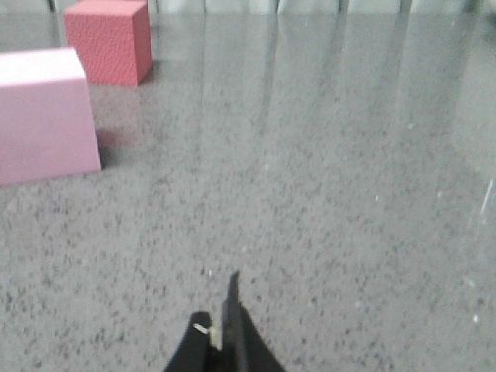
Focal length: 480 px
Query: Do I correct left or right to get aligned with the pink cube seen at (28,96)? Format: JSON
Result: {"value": "left"}
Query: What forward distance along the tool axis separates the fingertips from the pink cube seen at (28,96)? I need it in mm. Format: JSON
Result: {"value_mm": 174}
